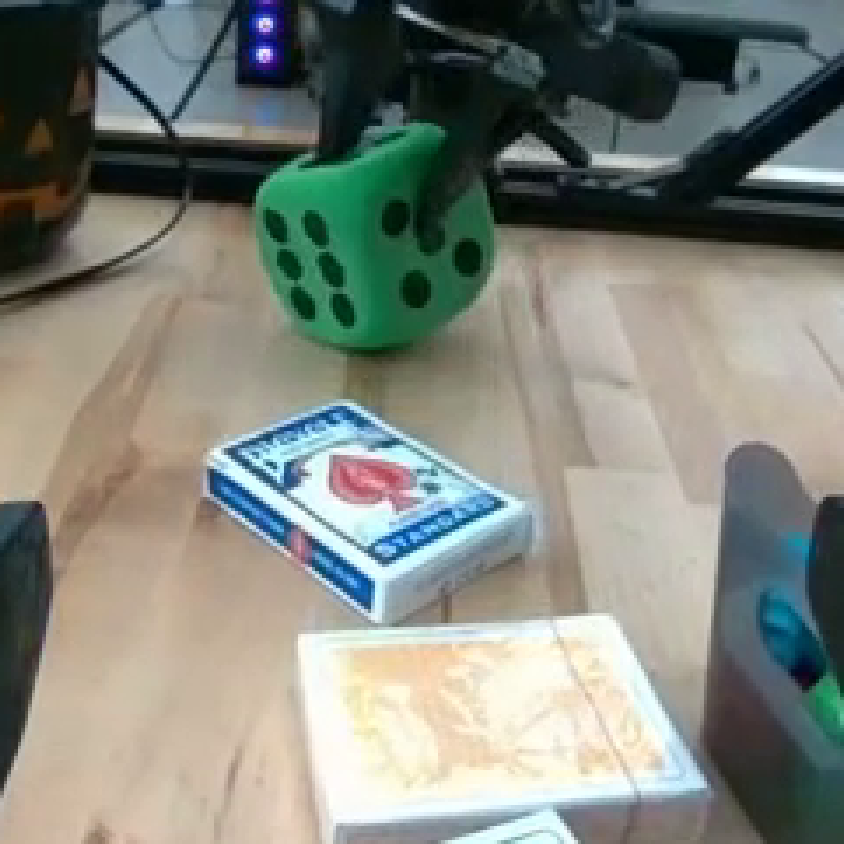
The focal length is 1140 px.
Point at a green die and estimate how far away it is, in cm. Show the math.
Pixel: (376, 281)
Edges: (269, 276), (487, 211)
Span in the image = sqrt((487 - 269)^2 + (276 - 211)^2) = 227 px
Actual span ≈ 10.2 cm
Distance = focal length * actual span / span in the image = 1140 * 10.2 / 227 = 51.2 cm
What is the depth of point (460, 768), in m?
0.275
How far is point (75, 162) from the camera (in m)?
0.581
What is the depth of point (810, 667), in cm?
27.0
